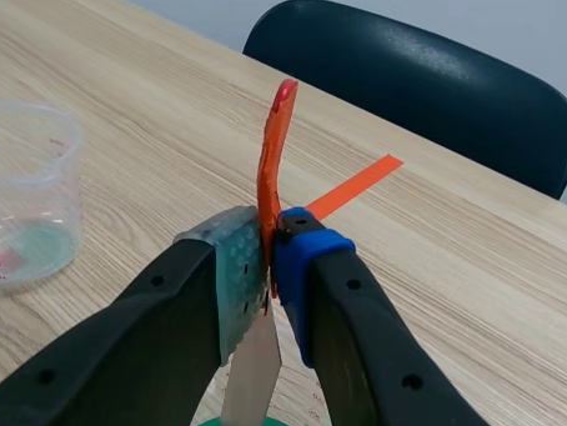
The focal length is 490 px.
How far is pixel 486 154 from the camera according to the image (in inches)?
20.29

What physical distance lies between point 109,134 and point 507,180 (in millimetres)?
387

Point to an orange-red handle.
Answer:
(274, 163)

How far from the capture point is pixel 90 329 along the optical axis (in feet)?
0.245

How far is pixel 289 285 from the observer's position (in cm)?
11.3

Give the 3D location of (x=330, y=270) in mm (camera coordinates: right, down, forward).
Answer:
(9, 11, 95)

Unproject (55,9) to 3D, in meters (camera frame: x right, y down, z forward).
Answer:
(-0.320, -0.287, 0.706)

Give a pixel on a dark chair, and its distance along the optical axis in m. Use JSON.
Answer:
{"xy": [421, 83], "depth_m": 0.559}

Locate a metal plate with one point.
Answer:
(249, 399)

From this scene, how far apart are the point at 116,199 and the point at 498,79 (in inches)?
16.01

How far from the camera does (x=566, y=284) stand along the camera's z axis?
0.361 metres

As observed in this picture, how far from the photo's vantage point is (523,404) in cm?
27.7

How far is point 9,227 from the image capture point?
0.924 feet

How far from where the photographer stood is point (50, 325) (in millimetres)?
294

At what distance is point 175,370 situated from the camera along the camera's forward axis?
9.0cm

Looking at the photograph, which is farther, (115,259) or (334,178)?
(334,178)

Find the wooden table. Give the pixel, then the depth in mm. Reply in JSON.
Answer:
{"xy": [533, 295], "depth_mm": 348}

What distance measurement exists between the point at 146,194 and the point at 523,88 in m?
0.393

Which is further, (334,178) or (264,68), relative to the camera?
(264,68)

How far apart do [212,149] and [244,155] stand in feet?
0.100

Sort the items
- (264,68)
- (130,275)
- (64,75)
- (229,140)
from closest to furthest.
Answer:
(130,275)
(229,140)
(64,75)
(264,68)
